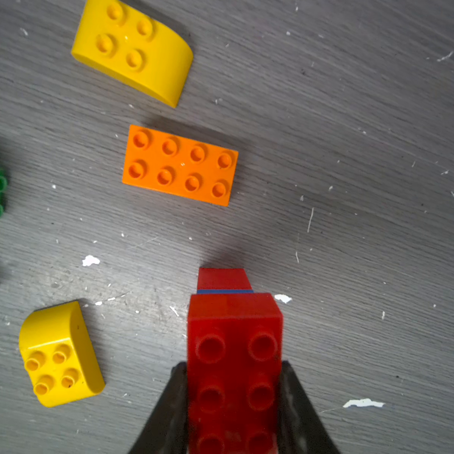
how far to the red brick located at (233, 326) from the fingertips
0.026 m
